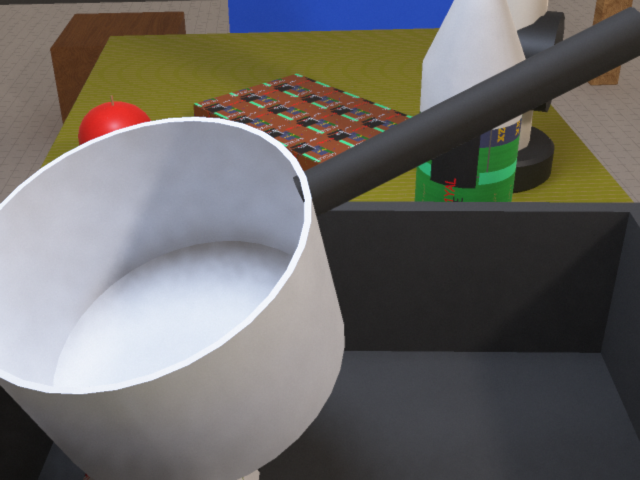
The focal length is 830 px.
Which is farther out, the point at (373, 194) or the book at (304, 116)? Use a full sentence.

Between the point at (373, 194) and the book at (304, 116), the one lying at greater depth is the book at (304, 116).

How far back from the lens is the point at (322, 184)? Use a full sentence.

In camera coordinates, the point at (322, 184) has a depth of 38.2 centimeters.

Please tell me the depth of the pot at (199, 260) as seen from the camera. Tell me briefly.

The pot at (199, 260) sits 49.3 centimeters from the camera.

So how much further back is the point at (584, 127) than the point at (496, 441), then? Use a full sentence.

Seen from the camera, the point at (584, 127) lies further off than the point at (496, 441) by about 267.3 centimeters.

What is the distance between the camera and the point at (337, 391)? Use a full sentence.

Measured from the camera, the point at (337, 391) is 57.0 centimeters away.

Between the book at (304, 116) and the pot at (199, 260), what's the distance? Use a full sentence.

The vector from the book at (304, 116) to the pot at (199, 260) has a length of 49.9 centimeters.

